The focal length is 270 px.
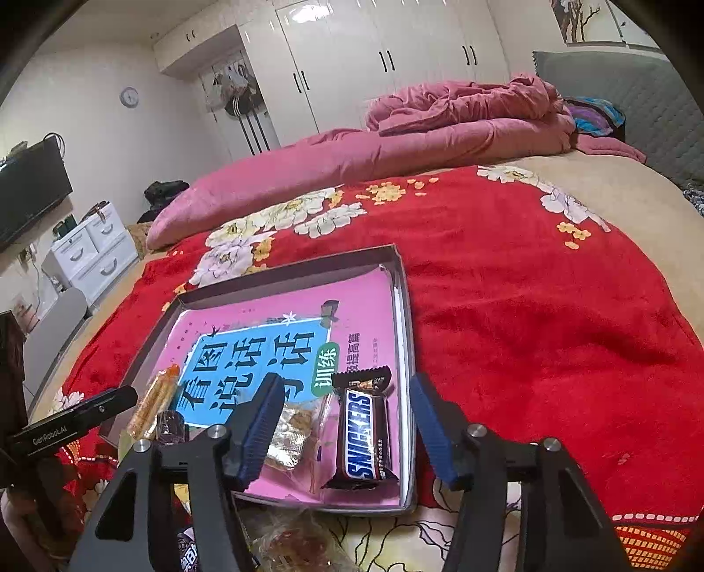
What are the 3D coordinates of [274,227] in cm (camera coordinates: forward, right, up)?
(46.5, -13.6, 14.7)

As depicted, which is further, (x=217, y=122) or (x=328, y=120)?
(x=217, y=122)

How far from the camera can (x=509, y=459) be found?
0.063 m

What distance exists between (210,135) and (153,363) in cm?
347.6

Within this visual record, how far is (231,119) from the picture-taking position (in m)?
2.477

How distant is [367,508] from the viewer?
101 millimetres

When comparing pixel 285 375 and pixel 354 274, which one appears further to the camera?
pixel 354 274

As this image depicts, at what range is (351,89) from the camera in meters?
1.855

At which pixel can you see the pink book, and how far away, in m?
(282,317), 0.269 m

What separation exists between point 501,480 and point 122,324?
577mm

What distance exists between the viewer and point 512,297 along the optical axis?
0.612 feet

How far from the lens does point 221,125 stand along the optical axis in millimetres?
2518

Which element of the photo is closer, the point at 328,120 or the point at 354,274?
the point at 354,274

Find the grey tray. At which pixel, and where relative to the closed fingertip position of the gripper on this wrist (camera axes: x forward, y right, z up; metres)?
[407, 335], offset (0.051, 0.039, 0.018)

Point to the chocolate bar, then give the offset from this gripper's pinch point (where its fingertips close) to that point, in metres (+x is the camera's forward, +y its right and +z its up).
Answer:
(364, 440), offset (0.006, 0.008, -0.036)

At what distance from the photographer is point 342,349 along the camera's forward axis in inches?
8.53

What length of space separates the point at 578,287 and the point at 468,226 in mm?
146

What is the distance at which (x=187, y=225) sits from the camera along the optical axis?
25.01 inches

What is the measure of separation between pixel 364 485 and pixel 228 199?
26.53 inches

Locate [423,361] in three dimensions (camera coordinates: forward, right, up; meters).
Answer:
(0.187, 0.054, -0.038)
